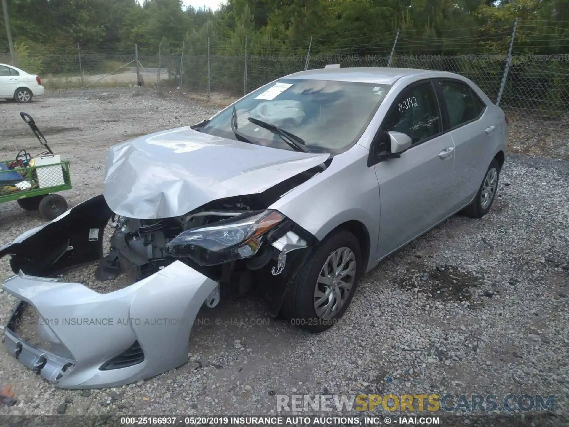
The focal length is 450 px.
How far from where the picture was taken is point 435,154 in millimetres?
3904

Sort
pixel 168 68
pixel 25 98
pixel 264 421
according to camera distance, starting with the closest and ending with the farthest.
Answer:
pixel 264 421, pixel 25 98, pixel 168 68

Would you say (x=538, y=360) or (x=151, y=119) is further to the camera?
(x=151, y=119)

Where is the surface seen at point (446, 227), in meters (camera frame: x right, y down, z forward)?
(1.86, 0.16, 5.11)

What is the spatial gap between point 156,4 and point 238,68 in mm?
34695

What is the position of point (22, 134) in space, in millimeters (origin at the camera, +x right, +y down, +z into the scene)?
(-6261, -1896, 10656)

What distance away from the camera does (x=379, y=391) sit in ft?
8.84

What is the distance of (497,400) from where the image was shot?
2.65m

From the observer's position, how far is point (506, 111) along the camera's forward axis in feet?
33.3

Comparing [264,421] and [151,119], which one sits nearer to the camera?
[264,421]

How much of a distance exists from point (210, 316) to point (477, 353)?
6.20ft

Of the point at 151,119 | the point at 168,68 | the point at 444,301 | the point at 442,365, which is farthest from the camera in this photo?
the point at 168,68

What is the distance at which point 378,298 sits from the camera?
144 inches

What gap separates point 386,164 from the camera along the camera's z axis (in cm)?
340

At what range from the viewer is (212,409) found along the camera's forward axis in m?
2.52

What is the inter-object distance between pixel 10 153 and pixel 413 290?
321 inches

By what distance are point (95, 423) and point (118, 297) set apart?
68 cm

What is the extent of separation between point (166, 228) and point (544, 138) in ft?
29.3

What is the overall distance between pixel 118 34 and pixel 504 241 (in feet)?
162

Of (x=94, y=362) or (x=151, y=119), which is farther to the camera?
(x=151, y=119)

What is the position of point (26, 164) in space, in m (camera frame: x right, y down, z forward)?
(-3.02, -0.57, 5.21)

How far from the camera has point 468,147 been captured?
4426 millimetres

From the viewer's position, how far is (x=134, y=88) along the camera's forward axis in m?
22.8
